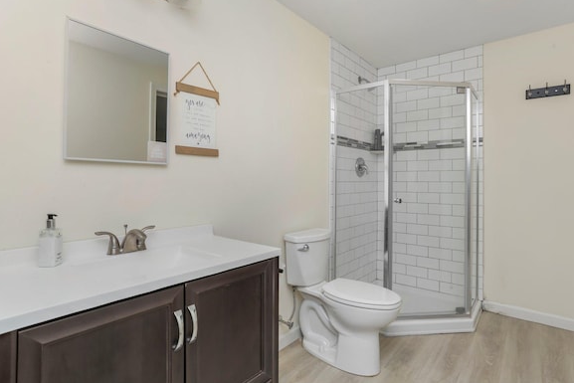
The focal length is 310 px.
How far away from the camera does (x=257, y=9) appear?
199cm

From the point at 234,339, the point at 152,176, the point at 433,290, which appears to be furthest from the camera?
the point at 433,290

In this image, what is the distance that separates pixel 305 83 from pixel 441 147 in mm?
1421

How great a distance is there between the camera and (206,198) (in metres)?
1.71

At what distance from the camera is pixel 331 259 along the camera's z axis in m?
2.70

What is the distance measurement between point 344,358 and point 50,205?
5.82ft

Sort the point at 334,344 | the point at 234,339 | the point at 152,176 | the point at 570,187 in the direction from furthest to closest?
1. the point at 570,187
2. the point at 334,344
3. the point at 152,176
4. the point at 234,339

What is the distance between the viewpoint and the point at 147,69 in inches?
56.2

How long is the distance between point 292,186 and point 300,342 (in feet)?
3.70

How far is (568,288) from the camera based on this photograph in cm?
255

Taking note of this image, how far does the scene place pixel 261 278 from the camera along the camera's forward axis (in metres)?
1.28

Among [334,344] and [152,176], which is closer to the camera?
[152,176]

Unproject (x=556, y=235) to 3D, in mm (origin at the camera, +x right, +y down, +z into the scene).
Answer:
(2175, 351, 2592)

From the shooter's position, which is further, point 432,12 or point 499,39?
point 499,39

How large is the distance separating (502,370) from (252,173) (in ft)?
6.40

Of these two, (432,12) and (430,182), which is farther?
(430,182)

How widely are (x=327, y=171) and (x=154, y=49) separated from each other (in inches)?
64.7

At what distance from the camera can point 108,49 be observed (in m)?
1.30

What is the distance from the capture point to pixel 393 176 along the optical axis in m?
2.67

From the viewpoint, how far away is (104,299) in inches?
32.2

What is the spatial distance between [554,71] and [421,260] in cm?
192

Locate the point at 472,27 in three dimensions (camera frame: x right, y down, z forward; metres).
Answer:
(1.50, -1.34, 2.55)

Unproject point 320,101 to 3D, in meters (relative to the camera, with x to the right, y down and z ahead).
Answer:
(0.28, -0.75, 2.58)
